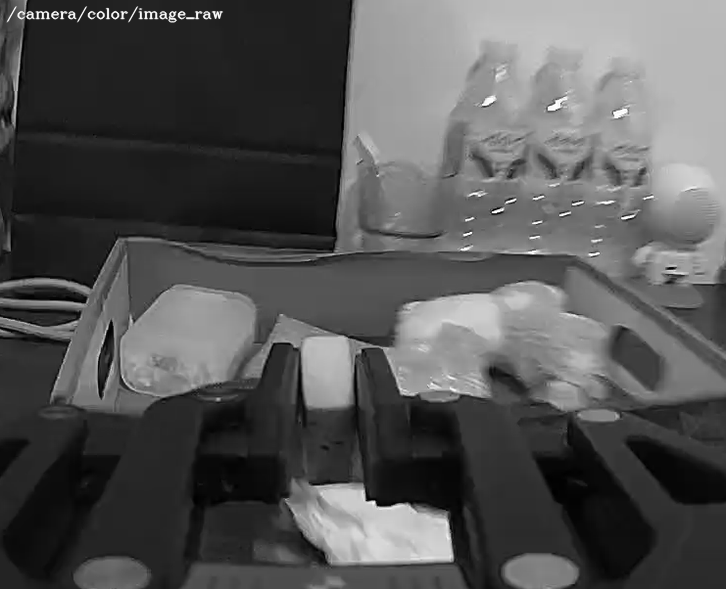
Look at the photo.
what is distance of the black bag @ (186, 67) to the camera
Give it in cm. 50.5 cm
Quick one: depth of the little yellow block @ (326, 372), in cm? 12.8 cm
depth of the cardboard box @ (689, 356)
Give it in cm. 39.0 cm
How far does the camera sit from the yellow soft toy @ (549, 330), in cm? 45.2 cm
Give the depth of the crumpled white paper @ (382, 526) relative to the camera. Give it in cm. 27.5 cm
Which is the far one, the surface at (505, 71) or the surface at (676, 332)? the surface at (505, 71)
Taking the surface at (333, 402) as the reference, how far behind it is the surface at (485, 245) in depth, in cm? 52.8 cm
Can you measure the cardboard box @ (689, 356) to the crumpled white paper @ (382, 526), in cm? 21.8 cm
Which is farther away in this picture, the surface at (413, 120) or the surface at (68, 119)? the surface at (413, 120)
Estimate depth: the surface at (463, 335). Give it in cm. 45.1 cm
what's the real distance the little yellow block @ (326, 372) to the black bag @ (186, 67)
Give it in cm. 43.4 cm
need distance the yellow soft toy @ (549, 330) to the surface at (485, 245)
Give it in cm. 21.1 cm
